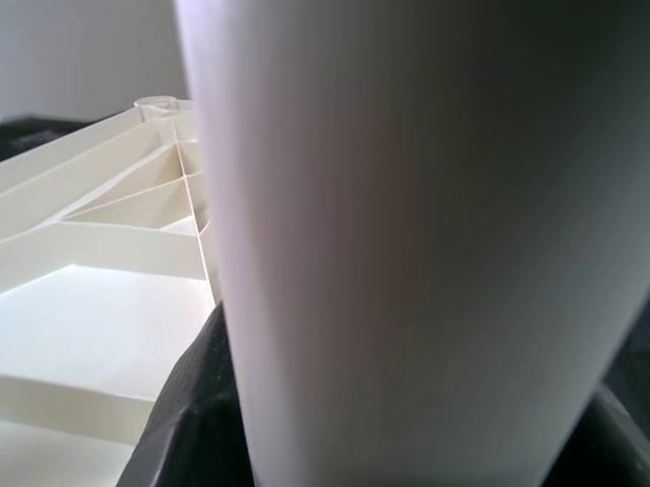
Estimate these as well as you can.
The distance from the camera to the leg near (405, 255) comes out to 0.045 metres.
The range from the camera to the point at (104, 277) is 0.254 metres.
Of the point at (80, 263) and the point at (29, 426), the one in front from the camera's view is the point at (29, 426).
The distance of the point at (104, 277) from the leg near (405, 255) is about 0.256 metres.
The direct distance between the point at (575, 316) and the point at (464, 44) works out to 0.035 metres.
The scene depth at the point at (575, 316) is 0.050 metres.
